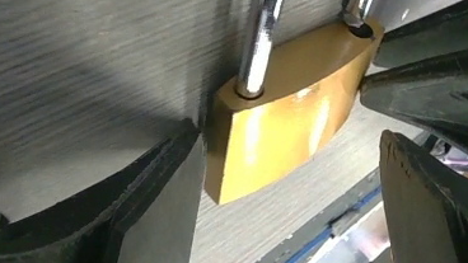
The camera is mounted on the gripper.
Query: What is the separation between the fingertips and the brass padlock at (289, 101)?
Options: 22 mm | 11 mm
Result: 11 mm
